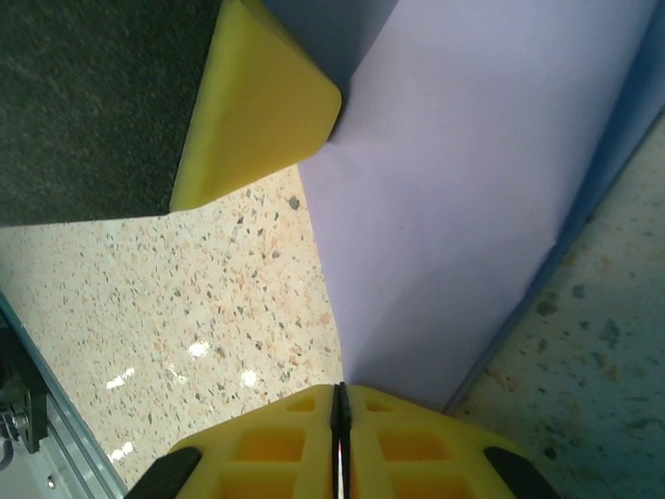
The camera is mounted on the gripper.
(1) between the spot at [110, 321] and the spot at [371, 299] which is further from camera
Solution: spot at [110, 321]
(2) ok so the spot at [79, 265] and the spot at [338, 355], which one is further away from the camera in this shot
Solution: spot at [79, 265]
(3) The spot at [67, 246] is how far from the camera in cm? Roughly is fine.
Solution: 22
